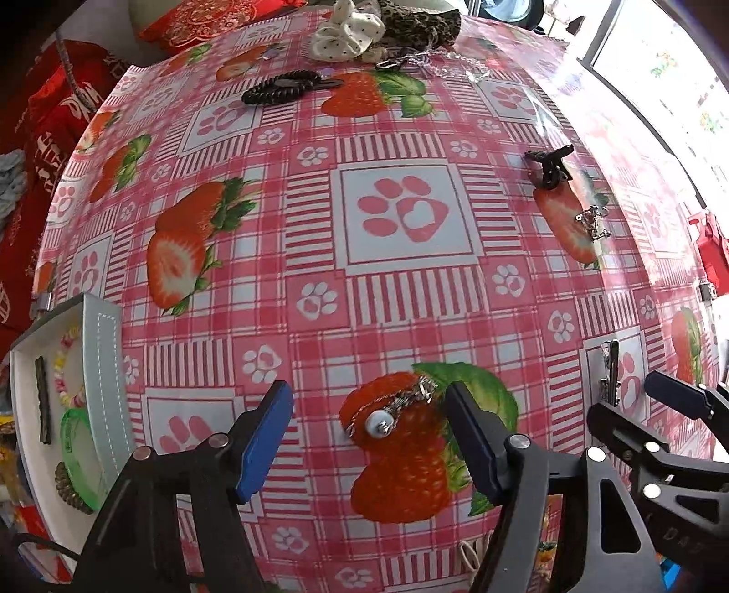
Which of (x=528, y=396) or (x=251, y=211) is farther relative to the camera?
(x=251, y=211)

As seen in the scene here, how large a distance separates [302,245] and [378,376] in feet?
0.249

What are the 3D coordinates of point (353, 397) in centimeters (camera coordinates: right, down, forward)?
(-0.6, 3.8, 12.3)

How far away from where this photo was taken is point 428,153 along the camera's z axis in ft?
0.506

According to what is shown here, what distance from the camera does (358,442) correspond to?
118mm

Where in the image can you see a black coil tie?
[283,89]

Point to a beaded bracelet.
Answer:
(59, 368)

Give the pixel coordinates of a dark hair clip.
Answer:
(42,402)

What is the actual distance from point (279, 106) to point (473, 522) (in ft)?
0.992

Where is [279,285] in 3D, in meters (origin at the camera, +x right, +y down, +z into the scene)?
(-0.044, -0.013, 0.135)

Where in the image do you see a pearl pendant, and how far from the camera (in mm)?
(377, 419), 115 mm

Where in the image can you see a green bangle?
(79, 451)

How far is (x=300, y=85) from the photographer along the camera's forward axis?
0.165 m

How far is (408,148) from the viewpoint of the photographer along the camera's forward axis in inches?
6.11

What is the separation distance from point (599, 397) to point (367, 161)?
0.199 metres

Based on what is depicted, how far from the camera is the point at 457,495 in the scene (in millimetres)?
111

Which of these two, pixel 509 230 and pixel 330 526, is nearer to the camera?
pixel 330 526

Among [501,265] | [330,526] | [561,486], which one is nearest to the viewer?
[561,486]

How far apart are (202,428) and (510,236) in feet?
0.647

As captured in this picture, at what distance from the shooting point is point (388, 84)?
0.174 meters

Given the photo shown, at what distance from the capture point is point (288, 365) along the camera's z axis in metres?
0.127

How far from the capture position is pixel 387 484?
11.3cm

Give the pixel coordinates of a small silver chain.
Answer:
[592, 221]
